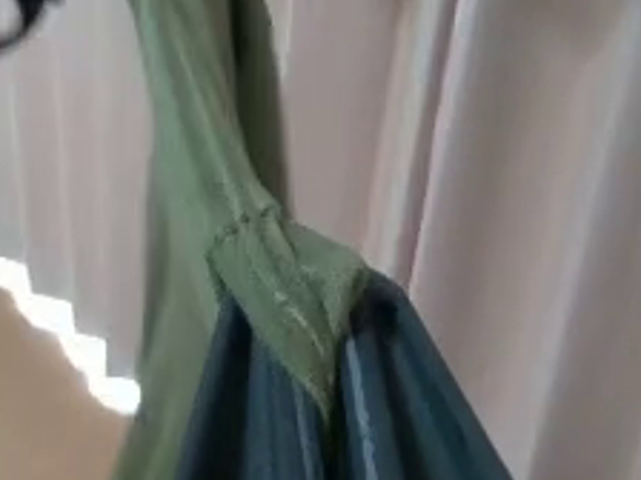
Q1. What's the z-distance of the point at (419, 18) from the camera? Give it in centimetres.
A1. approx. 95.2 centimetres

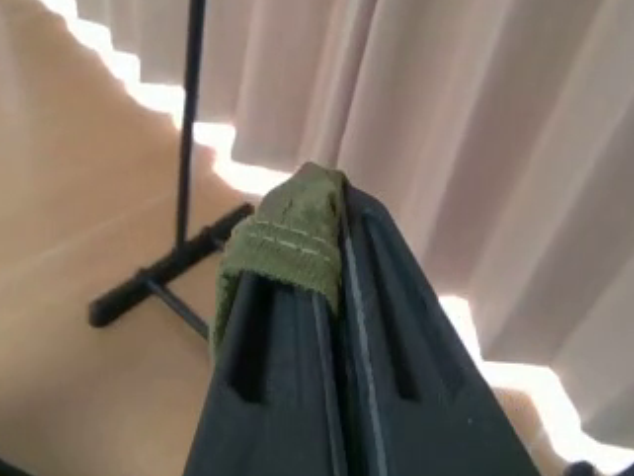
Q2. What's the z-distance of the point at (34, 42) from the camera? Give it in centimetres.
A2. approx. 150.0 centimetres

